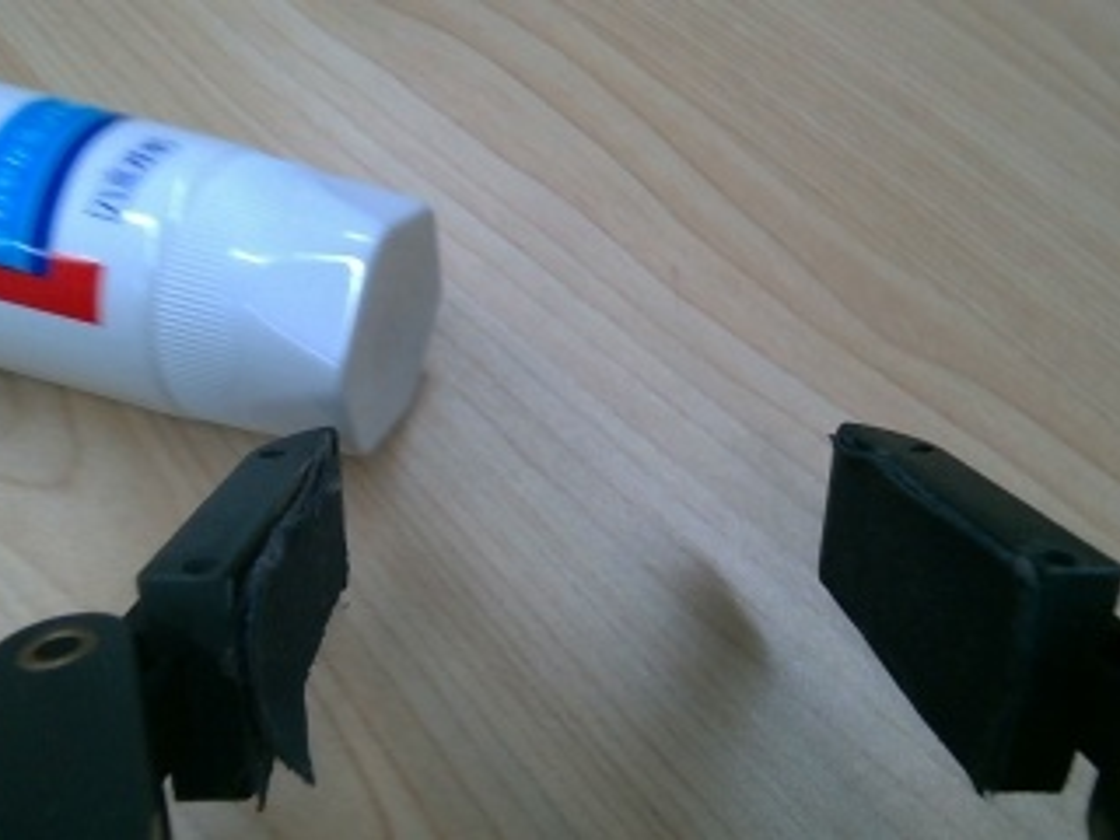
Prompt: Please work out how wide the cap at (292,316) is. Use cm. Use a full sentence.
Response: Measured across, the cap at (292,316) comes to 3.9 cm.

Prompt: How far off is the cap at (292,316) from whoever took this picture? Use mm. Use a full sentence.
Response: Along the camera's viewing axis, the cap at (292,316) is 96 mm out.

